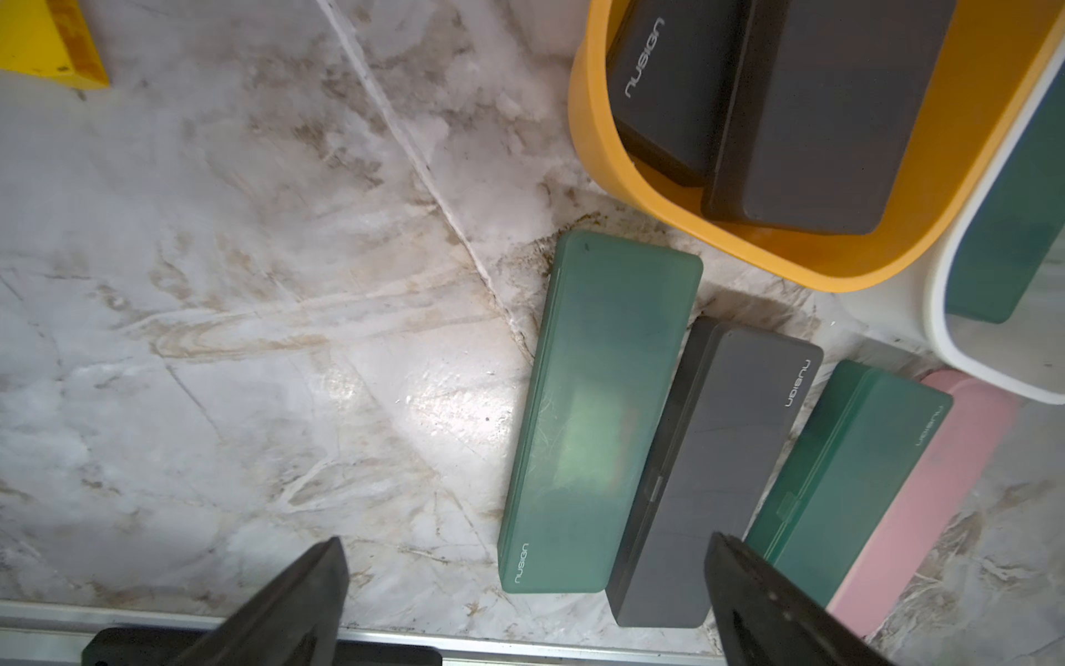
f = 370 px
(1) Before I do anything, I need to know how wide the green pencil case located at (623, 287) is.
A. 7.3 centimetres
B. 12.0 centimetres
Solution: A
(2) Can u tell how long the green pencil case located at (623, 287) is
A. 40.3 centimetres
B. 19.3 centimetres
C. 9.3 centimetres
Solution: B
